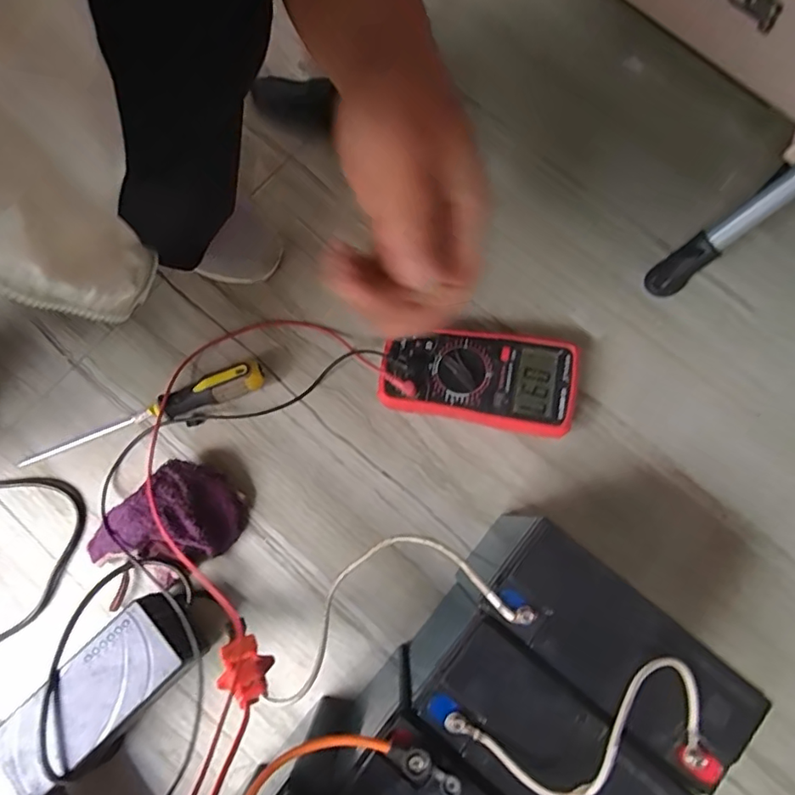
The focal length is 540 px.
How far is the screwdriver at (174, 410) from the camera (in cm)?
51.6
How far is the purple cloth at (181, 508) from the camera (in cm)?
49.7
